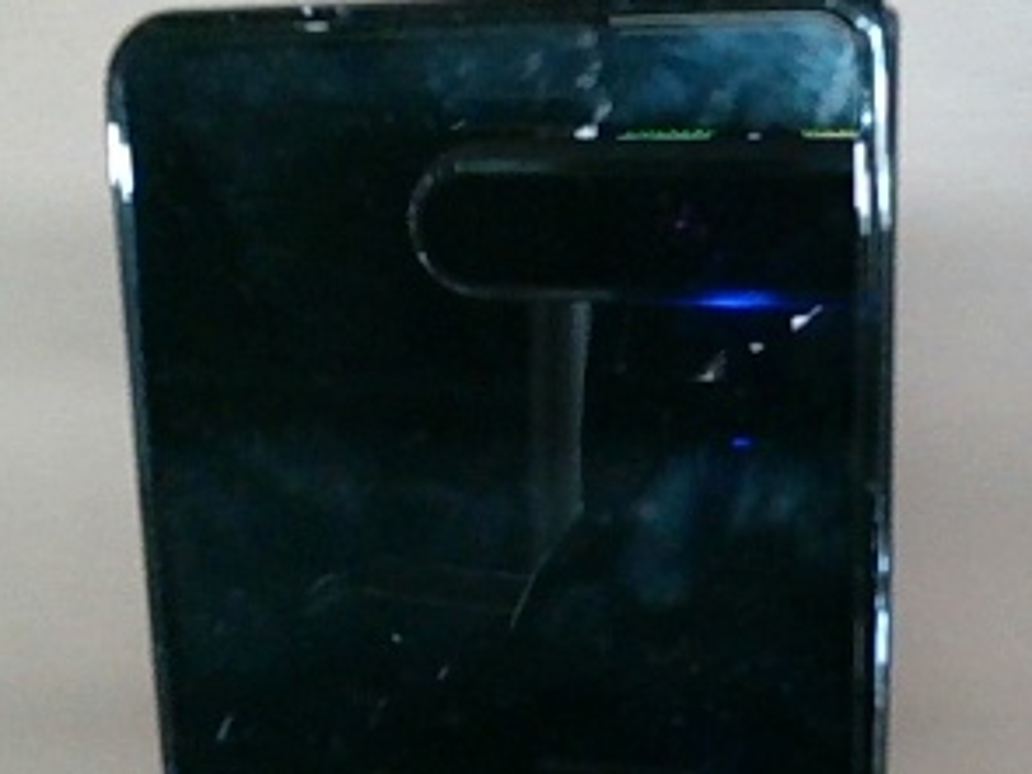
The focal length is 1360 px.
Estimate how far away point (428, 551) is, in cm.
12.2
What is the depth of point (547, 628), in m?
0.122
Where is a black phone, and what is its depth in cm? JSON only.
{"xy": [505, 285], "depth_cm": 11.6}
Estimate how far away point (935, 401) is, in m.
0.283
